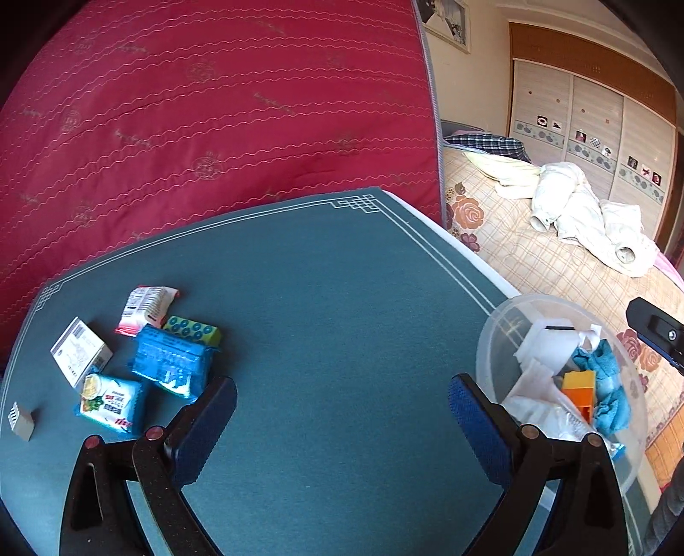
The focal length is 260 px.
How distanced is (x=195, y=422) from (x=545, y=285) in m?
0.956

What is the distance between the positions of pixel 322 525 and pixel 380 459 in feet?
0.201

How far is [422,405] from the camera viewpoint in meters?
0.184

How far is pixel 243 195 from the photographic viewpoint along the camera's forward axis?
495 mm

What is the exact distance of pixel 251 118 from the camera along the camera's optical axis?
17.09 inches

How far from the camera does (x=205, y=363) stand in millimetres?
179

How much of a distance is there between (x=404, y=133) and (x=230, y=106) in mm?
443

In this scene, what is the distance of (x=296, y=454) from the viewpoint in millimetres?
157

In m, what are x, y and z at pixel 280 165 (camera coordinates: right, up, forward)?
(-0.135, 0.291, 0.503)

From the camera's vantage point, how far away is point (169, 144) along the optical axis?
0.383m

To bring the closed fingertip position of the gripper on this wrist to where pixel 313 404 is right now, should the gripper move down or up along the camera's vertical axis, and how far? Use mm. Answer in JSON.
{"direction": "down", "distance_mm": 43}

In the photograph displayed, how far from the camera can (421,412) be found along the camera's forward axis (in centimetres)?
18.0

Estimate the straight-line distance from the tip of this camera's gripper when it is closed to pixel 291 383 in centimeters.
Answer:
8.4

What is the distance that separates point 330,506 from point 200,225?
1.422ft

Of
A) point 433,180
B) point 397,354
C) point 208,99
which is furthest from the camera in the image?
point 433,180

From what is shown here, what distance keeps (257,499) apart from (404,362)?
156 millimetres

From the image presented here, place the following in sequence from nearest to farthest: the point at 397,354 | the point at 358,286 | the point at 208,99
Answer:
the point at 397,354
the point at 358,286
the point at 208,99

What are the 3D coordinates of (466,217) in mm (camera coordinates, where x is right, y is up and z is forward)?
(434, 295, 825)

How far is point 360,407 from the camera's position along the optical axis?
18.4 cm

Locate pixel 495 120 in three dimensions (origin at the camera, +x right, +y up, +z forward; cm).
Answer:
(176.0, 209.0, 214.4)

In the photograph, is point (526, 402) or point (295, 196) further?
point (295, 196)

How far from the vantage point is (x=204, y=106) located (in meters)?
0.378

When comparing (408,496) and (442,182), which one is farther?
(442,182)

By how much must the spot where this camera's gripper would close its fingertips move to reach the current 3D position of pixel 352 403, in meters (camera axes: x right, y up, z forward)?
(0.007, -0.041, 0.057)

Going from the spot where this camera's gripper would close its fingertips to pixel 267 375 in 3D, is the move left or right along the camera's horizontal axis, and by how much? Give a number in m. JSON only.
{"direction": "left", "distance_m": 0.061}

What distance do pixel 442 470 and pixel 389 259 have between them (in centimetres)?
24.1
